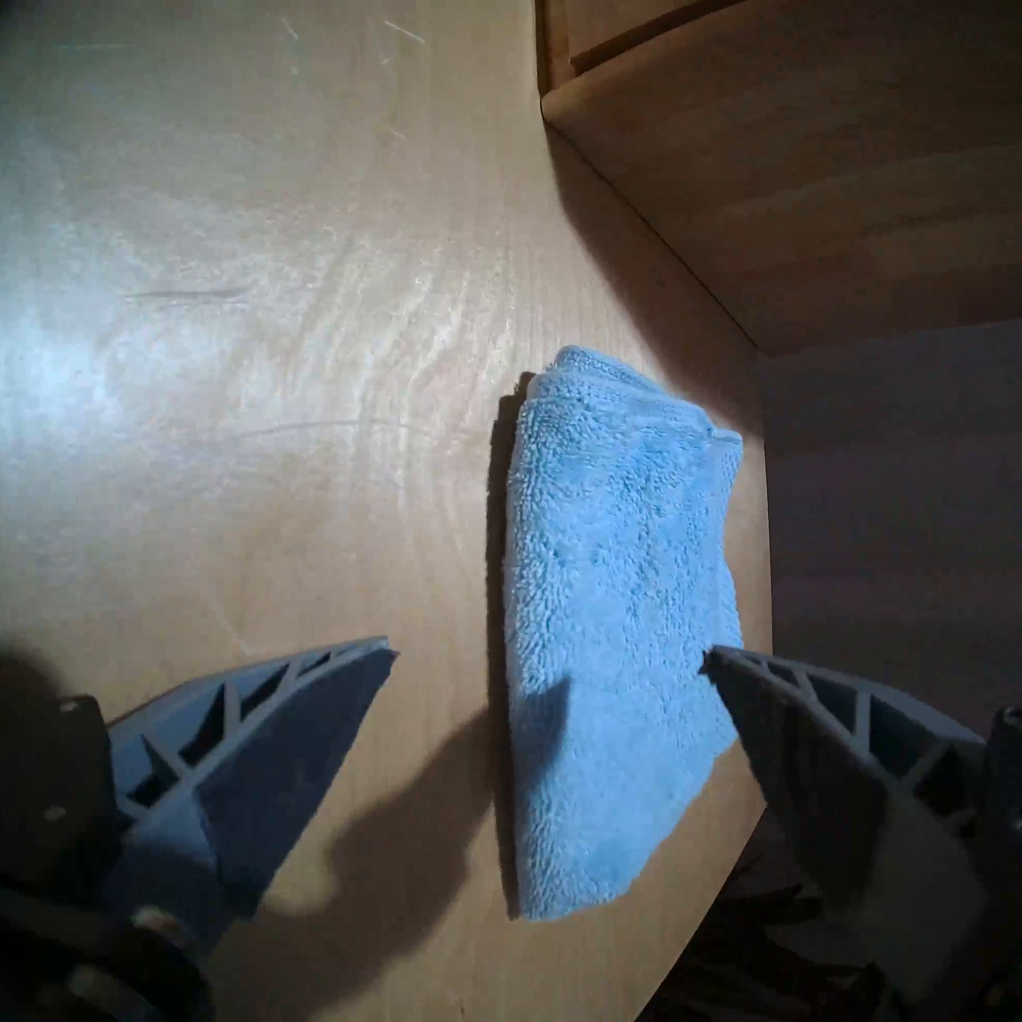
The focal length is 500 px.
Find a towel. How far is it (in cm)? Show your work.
Position in the image: (615, 608)
Endpoints: (621, 895), (623, 363)
Size in pixels = sqrt((623 - 621)^2 + (895 - 363)^2) = 532 px
Real size ≈ 20.6 cm
Distance = focal length * real size / size in pixels = 500 * 20.6 / 532 = 19.4 cm
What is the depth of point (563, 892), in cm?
15.2
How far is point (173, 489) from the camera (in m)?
0.087
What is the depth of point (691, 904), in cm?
28.4
